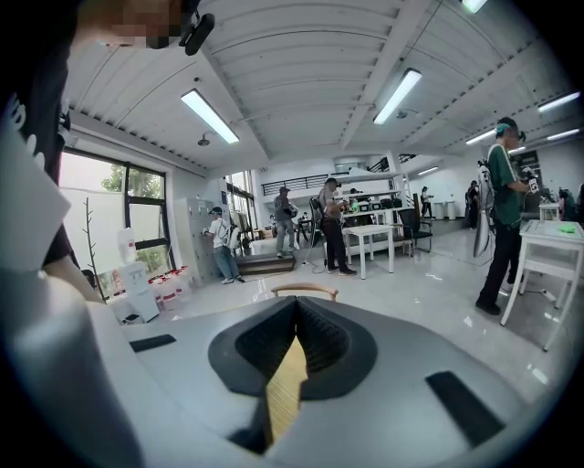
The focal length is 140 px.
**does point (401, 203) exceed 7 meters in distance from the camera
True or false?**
False

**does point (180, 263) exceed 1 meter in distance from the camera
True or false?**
True

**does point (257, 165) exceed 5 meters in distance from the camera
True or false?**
False

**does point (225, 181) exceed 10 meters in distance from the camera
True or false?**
False

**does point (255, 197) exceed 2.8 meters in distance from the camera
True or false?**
True

